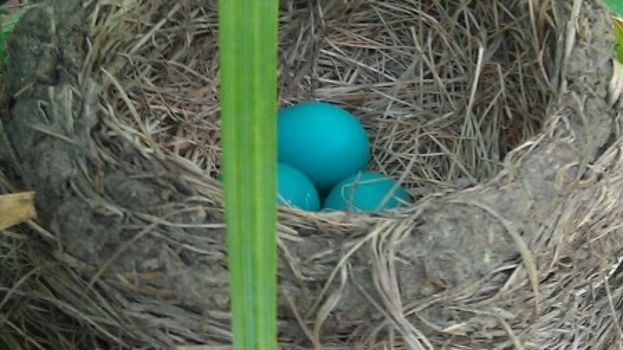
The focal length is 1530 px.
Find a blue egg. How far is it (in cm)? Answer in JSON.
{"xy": [322, 142], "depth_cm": 38.6}
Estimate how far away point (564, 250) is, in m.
0.307
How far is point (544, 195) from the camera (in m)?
0.305
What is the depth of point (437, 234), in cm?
29.5
